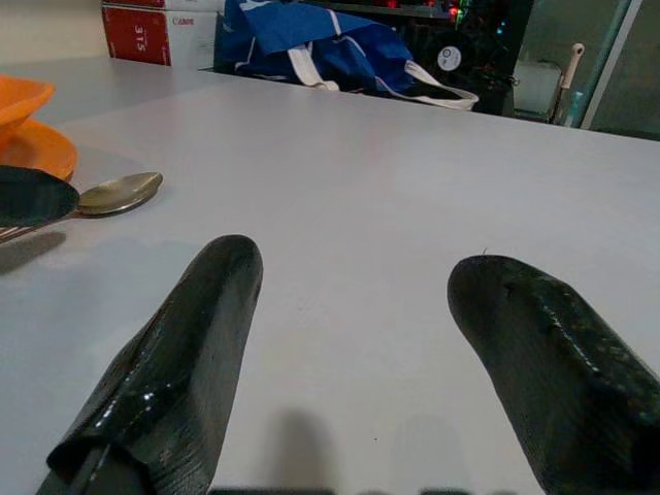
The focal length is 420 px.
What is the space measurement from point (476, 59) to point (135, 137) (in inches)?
28.34

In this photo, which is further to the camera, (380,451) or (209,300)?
(380,451)

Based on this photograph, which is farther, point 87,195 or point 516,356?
point 87,195

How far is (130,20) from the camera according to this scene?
74.8 cm

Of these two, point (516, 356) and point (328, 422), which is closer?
point (516, 356)

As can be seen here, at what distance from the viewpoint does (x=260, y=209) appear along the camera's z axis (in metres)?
0.280

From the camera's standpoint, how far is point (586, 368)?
2.39 inches

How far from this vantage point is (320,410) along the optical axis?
14.8 centimetres

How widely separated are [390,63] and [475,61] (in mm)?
212

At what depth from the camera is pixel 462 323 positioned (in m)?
0.102

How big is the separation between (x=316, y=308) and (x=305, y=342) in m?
0.023

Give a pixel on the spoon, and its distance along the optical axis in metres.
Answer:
[120, 193], 0.278 metres

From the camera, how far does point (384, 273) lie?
0.224m

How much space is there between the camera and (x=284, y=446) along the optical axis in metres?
0.136

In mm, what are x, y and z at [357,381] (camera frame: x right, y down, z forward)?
(11, 53, 160)

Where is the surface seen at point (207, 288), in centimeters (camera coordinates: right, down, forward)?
(-2.2, 0.8, 7.5)

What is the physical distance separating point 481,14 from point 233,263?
1.097 m

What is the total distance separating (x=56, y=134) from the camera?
0.318 metres
